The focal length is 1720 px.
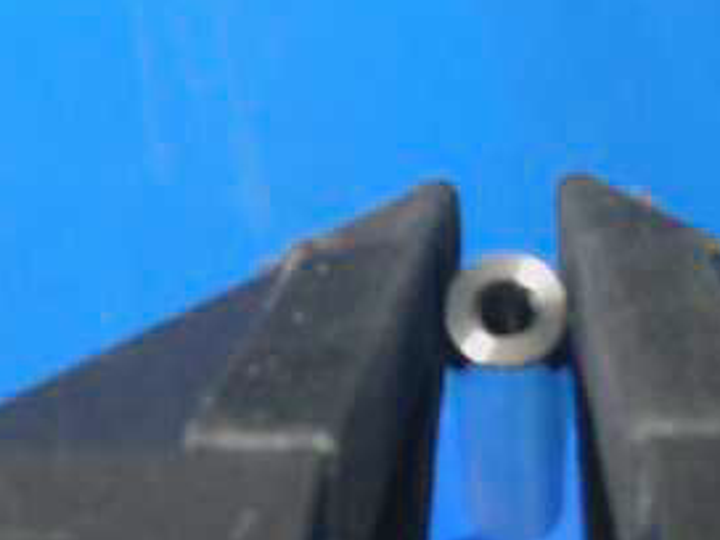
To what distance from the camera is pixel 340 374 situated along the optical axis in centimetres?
10.6

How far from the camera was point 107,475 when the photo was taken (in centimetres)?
9.4

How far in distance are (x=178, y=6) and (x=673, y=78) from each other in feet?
0.298

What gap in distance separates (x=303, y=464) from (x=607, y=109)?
21.5 cm

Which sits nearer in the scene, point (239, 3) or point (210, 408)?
point (210, 408)

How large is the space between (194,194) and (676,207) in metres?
0.082

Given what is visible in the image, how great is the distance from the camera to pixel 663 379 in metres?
0.106

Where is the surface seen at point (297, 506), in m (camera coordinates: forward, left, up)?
(0.089, 0.003, -0.012)

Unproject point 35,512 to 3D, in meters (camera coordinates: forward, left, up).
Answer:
(0.090, 0.016, -0.012)

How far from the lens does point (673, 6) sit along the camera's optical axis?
0.310 meters

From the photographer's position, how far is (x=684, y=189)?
0.951 ft

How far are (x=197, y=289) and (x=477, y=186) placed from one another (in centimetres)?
5.0

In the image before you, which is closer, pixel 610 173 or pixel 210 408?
pixel 210 408

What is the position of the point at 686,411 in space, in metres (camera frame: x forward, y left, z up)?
(0.099, -0.019, -0.008)

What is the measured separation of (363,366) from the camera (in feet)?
0.347

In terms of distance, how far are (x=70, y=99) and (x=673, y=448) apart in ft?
0.738

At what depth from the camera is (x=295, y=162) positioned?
0.974 ft

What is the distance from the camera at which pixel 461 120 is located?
300 mm

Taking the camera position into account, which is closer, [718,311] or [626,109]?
[718,311]

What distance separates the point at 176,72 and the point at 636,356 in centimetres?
20.7

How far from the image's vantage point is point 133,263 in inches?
11.36
